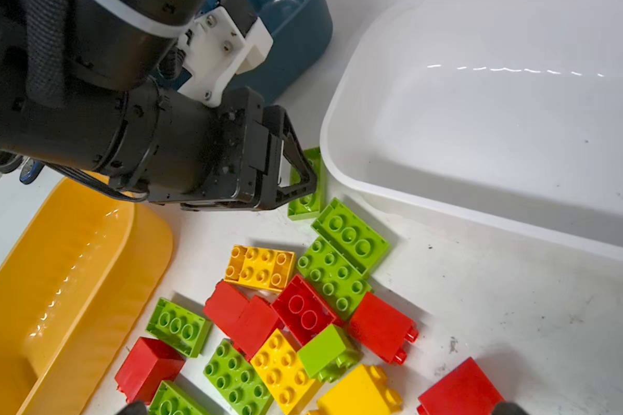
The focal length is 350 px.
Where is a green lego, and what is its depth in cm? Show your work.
Pixel: (232, 375)
Edge pixels: (213, 354), (265, 414)
Size in the image = √((265 - 213)² + (414 - 354)²) = 79 px
Actual size ≈ 6.5 cm
Distance = focal length · actual size / size in the image = 350 · 6.5 / 79 = 28.8 cm
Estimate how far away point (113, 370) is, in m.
0.344
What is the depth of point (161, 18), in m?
0.129
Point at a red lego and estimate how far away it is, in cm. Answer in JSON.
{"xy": [461, 399], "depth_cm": 19.3}
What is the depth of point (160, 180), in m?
0.199
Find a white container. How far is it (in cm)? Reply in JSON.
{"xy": [593, 115], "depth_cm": 24.8}
